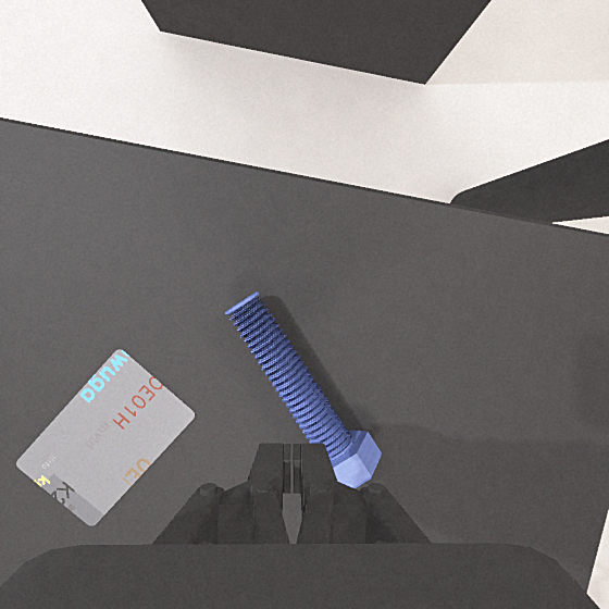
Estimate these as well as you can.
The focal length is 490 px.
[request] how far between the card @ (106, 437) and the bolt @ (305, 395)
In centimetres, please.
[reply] Roughly 11.2 centimeters.
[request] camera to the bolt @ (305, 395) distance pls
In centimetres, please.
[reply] Roughly 23.8 centimeters.
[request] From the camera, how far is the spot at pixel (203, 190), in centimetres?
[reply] Roughly 25.0 centimeters.
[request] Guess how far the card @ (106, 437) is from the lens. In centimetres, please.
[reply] Roughly 26.2 centimeters.
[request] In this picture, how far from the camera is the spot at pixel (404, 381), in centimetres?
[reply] Roughly 26.2 centimeters.
